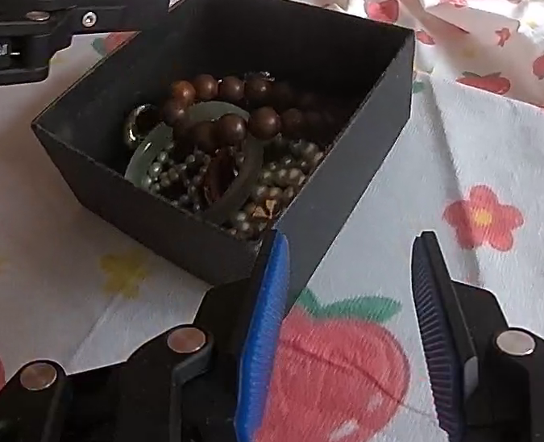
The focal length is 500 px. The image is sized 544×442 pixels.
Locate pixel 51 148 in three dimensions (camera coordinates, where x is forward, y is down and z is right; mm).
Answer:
(202, -28, -98)

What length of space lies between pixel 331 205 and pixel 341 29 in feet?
0.292

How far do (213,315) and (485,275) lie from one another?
0.135 metres

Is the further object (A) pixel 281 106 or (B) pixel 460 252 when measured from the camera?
(A) pixel 281 106

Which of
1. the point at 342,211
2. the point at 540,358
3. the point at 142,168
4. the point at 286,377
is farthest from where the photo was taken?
the point at 142,168

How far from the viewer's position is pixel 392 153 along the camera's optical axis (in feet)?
0.772

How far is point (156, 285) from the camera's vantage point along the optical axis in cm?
21.2

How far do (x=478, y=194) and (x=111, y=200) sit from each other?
161 millimetres

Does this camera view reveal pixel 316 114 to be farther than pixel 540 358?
Yes

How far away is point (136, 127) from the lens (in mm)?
250

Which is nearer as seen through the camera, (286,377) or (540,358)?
(540,358)

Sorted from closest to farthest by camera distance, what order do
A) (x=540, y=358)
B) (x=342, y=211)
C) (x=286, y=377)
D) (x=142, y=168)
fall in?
(x=540, y=358)
(x=286, y=377)
(x=342, y=211)
(x=142, y=168)

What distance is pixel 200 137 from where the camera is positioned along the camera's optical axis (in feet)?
0.703

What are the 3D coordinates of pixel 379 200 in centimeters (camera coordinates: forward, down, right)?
(22.1, -0.9, 4.9)

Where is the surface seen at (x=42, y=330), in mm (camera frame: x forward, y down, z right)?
(206, 53, -105)

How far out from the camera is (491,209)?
20.7cm

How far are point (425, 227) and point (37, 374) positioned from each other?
0.171m

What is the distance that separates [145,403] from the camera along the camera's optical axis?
0.236 ft

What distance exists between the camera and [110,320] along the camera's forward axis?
8.07 inches

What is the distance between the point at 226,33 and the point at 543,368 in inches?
9.40

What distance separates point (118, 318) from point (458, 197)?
6.30 inches

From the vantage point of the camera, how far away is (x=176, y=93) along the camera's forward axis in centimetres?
23.0

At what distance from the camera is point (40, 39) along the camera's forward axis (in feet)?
0.392
